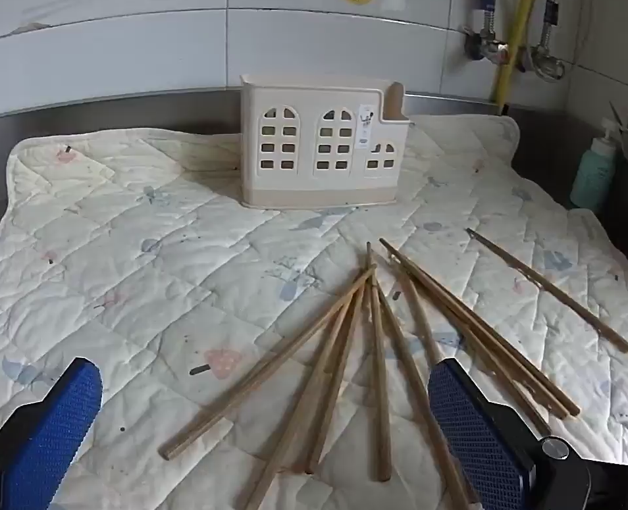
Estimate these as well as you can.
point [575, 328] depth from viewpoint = 33 cm.
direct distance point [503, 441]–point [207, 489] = 18 cm.
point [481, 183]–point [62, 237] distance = 58 cm.
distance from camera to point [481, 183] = 59 cm.
